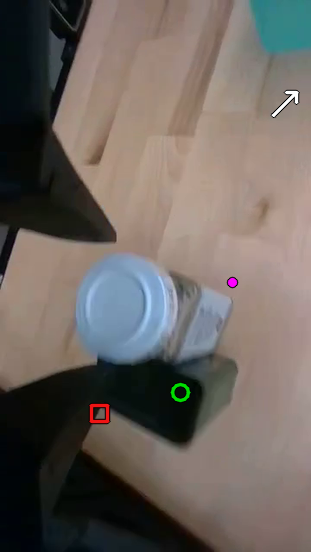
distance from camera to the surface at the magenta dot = 8.0 inches.
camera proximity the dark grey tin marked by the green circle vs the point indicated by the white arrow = The dark grey tin marked by the green circle.
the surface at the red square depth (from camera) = 9.3 inches.
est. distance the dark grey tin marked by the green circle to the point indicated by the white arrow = 8.8 inches.
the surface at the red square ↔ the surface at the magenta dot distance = 6.2 inches.
